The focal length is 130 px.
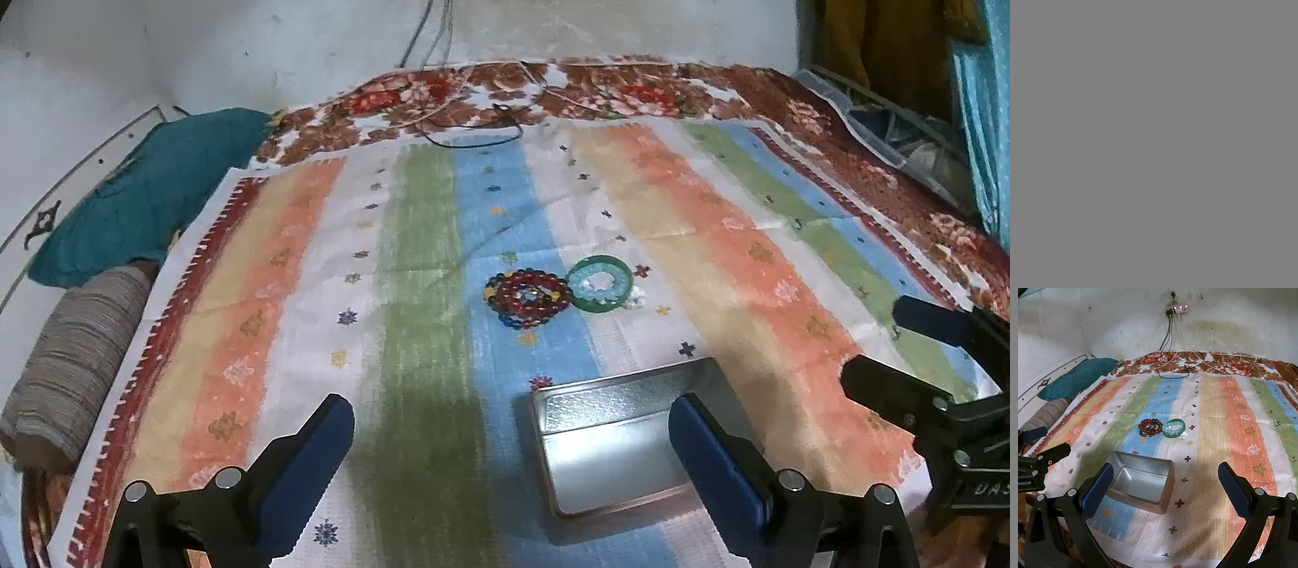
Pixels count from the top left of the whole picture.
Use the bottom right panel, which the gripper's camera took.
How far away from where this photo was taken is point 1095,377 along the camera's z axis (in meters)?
0.882

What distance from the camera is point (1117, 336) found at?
3.156 ft

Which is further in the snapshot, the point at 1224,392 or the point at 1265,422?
the point at 1224,392

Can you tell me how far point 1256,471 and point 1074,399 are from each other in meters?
0.958

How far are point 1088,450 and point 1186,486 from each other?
1.045 ft

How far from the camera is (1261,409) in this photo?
408 mm

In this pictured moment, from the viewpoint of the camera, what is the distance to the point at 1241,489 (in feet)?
0.218

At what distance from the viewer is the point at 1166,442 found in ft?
1.225

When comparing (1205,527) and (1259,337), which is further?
(1259,337)

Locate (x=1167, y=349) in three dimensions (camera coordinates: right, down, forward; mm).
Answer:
(71, -641, 949)

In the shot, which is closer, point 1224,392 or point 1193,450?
point 1193,450

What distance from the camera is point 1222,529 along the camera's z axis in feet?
0.560

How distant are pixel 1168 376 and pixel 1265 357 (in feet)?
2.758

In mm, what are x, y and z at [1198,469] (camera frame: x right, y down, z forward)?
(93, 96, 288)

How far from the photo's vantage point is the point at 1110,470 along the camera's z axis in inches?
4.16

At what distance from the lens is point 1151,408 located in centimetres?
51.8

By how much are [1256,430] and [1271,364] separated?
2.541 feet
